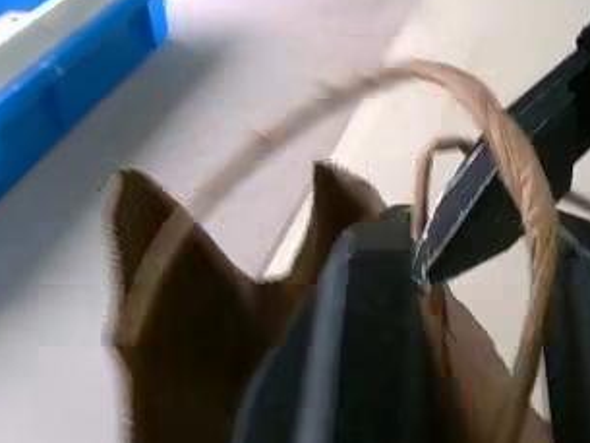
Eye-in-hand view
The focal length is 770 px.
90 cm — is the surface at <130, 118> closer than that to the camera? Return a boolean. true
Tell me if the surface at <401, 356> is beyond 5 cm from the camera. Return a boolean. true
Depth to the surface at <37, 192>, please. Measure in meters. 0.472 m from the camera.
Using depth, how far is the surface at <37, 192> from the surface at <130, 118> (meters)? They're about 0.089 m apart.
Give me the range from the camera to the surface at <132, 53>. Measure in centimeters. That's 58.2 cm.
